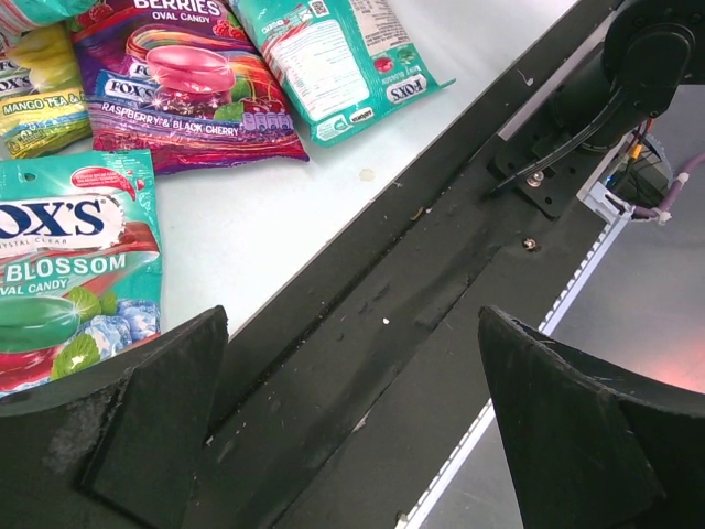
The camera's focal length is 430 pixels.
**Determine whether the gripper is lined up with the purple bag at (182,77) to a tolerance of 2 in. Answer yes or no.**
no

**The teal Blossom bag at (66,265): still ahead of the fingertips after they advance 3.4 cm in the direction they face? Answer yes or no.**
yes

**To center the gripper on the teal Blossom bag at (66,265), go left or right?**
left

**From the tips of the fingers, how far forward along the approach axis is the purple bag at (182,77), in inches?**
7.1 in

